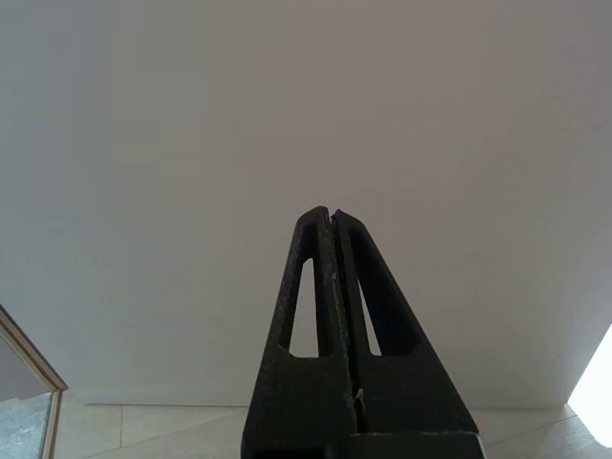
camera depth of the spot at pixel <370, 148>	19.4 in
which farther the spot at pixel <163, 448> or the door at <289, 110>	The spot at pixel <163, 448>
the spot at pixel <251, 148> camera distance	19.5 in
distance camera to the spot at pixel <74, 16>	16.2 in
nearer of the spot at pixel <76, 260> and the spot at pixel <591, 431>	The spot at pixel <76, 260>
